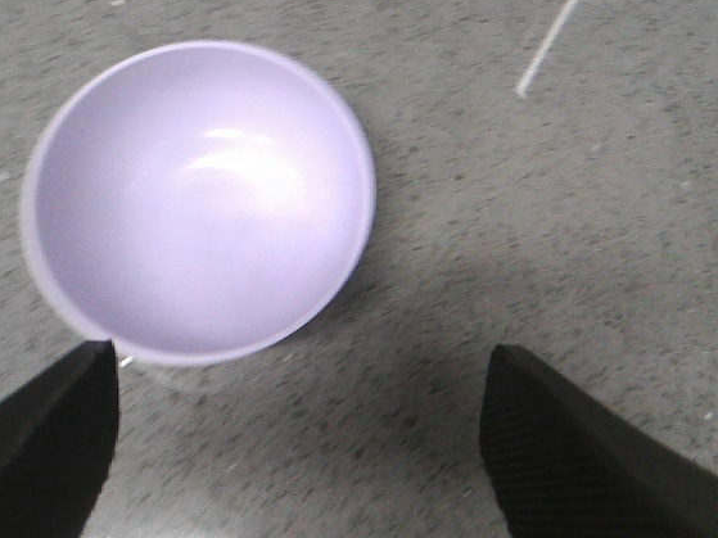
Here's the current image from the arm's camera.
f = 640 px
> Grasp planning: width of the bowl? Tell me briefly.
13.8cm or so.
